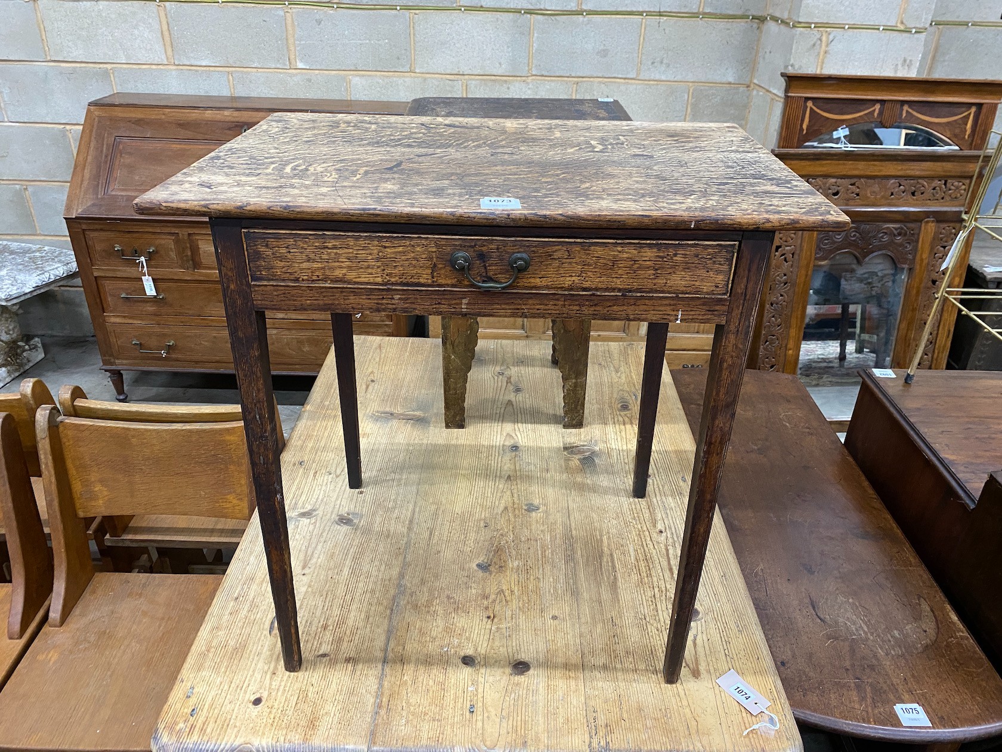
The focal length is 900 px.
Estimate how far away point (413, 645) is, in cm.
131.7
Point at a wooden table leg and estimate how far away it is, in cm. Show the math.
Pixel: (713, 437)
Opposite edges: (670, 682), (754, 233)
Span in the image = sqrt((754 - 670)^2 + (682 - 233)^2) = 457 px
True span: about 55.3 cm
Depth = focal length * true span / span in the image = 900 * 55.3 / 457 = 108.9 cm
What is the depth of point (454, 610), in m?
1.38
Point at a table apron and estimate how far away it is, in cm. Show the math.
Pixel: (487, 302)
Opposite edges: (250, 290), (723, 310)
Span in the image = sqrt((723 - 250)^2 + (310 - 290)^2) = 473 px
True span: about 54.6 cm
Depth = focal length * true span / span in the image = 900 * 54.6 / 473 = 103.9 cm
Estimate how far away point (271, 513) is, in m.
1.15
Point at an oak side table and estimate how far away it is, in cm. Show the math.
Pixel: (494, 262)
Opposite edges: (138, 207), (845, 228)
Span in the image = sqrt((845 - 138)^2 + (228 - 207)^2) = 707 px
True span: about 81.2 cm
Depth = focal length * true span / span in the image = 900 * 81.2 / 707 = 103.4 cm
